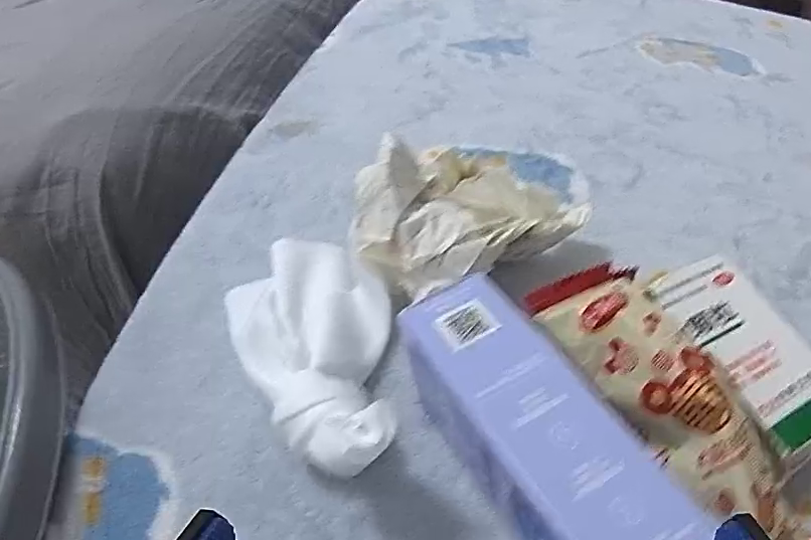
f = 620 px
Is there more horizontal room between the red-and-cream snack wrapper and the left edge of the photo than between it and the right edge?
=> yes
If you push the red-and-cream snack wrapper toward the centre of the photo, on which side of it are you, left or right?
=> right
If you stood opposite the camera facing the lens, which side is the long purple box at 564,479 on, right or left?
=> left
